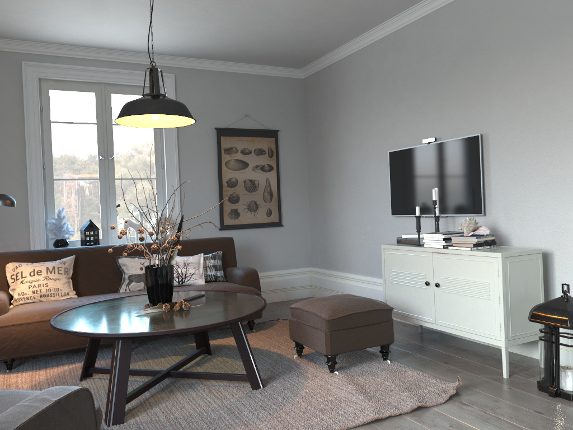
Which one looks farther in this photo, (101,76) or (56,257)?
(101,76)

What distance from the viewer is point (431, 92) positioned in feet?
13.6

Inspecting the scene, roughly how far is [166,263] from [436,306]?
6.14ft

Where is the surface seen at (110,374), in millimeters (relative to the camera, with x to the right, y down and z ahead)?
(-937, 865, 2642)

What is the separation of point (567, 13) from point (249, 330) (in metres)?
3.37

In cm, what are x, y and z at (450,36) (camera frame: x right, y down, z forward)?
(130, -139, 394)

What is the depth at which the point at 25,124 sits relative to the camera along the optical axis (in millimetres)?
4621

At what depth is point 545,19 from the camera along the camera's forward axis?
10.6 feet

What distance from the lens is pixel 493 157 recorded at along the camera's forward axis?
362 cm

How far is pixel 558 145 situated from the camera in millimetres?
3178

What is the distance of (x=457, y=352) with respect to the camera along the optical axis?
355 cm

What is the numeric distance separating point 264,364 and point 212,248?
1673 mm

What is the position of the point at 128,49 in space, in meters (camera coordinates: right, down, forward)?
(-1.57, -1.62, 4.96)

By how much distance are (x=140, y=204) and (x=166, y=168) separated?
46cm

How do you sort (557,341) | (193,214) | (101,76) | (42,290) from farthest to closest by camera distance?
(193,214)
(101,76)
(42,290)
(557,341)

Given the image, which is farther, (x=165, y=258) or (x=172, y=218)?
(x=172, y=218)

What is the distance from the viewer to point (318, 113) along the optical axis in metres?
5.76

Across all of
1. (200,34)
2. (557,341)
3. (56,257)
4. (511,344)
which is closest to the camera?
(557,341)

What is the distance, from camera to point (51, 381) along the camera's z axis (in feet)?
10.7

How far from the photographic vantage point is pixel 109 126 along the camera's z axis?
5038 mm

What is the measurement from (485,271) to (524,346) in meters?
0.76

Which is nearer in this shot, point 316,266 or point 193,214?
point 193,214

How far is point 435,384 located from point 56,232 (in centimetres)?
358
